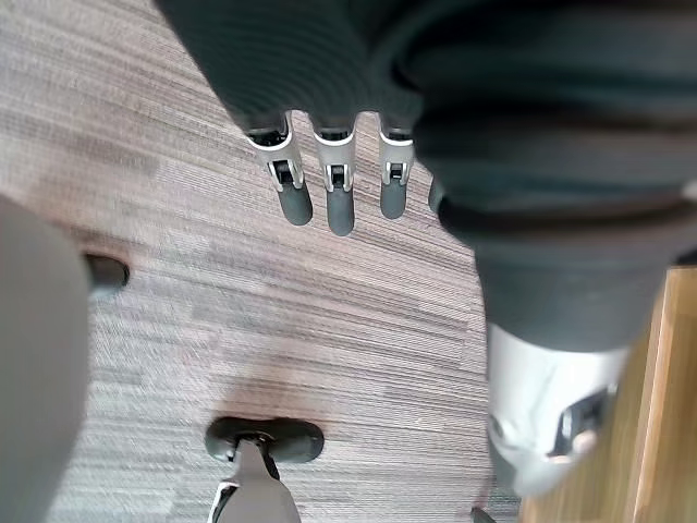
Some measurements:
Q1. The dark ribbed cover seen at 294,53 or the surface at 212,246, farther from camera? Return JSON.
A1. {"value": "surface at 212,246"}

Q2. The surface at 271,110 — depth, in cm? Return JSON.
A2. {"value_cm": 8.0}

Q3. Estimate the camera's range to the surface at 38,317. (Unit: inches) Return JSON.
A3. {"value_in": 6.3}

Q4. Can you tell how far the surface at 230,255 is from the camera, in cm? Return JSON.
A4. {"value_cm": 50.9}

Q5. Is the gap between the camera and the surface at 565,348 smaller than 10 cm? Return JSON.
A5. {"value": true}

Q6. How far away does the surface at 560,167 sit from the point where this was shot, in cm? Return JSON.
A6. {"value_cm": 4.9}

